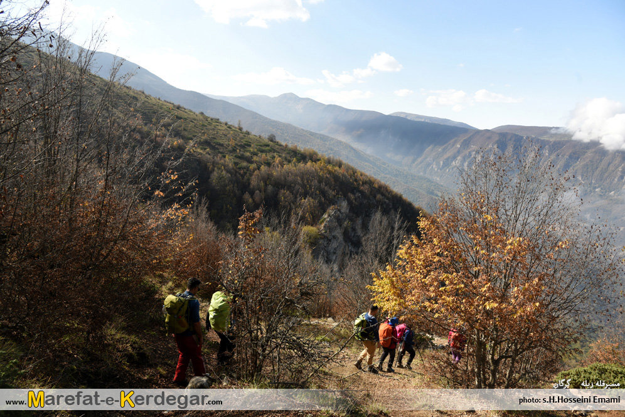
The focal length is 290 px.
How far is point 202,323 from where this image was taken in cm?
790

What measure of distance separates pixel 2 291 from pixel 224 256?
2.90 meters

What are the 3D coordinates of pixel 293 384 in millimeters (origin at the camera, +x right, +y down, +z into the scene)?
(-280, 2582, 4285)

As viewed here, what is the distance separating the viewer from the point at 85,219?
207 inches

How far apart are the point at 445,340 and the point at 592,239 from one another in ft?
22.0

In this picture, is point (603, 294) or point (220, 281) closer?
point (220, 281)

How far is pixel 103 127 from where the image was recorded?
6578 mm

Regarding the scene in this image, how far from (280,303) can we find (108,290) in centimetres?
344

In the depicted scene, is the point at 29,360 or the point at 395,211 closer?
the point at 29,360

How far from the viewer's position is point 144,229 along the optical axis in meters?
6.31

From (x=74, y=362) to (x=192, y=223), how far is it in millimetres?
10183

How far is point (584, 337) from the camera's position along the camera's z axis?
7.36 meters

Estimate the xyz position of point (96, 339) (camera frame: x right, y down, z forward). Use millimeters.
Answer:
(-3573, 2168, 4836)

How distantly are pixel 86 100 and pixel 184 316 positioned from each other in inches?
210

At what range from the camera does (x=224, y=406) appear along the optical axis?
3.68 metres

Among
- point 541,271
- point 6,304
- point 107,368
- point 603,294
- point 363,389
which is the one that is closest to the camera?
point 6,304

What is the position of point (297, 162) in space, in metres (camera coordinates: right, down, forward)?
(-3.47, -10.79, 68.94)

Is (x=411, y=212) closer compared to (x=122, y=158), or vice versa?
(x=122, y=158)

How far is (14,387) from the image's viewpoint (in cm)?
304

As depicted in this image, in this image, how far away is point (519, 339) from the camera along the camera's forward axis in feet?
20.9

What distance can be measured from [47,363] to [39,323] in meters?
0.55

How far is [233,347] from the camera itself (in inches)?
215

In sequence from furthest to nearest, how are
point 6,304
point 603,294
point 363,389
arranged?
point 603,294
point 363,389
point 6,304
